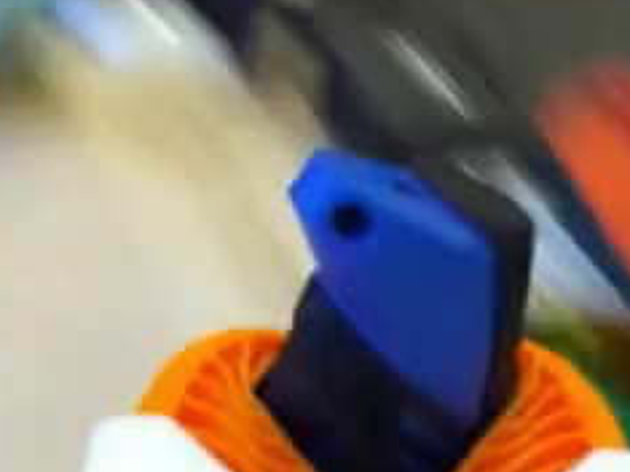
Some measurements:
| direct distance the surface at x=505, y=143–the surface at x=548, y=382 | 65 centimetres |
| direct distance the surface at x=135, y=250–the surface at x=231, y=277 | 7 centimetres |
| direct distance the surface at x=44, y=349–the surface at x=162, y=234 | 14 centimetres |
| closer to viewer the surface at x=162, y=234 vs the surface at x=548, y=382 | The surface at x=548, y=382 |
| the surface at x=135, y=250 observed depth | 67 centimetres |
